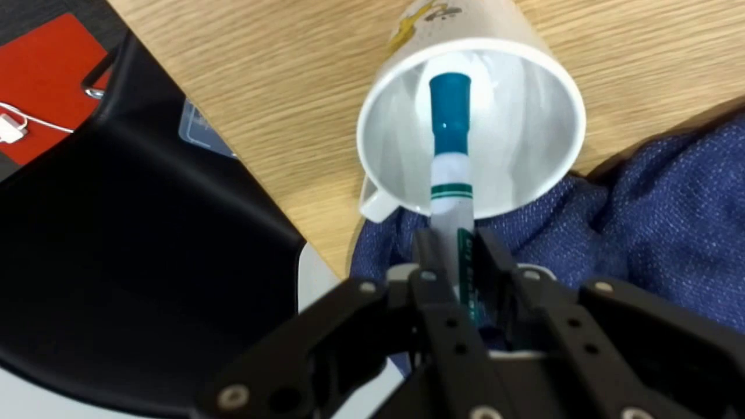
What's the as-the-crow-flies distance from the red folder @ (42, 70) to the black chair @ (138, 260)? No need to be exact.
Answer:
886 millimeters
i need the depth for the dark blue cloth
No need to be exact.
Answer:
Estimated at 281 millimeters.
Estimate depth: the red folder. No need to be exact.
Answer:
It's roughly 1124 millimeters from the lens.
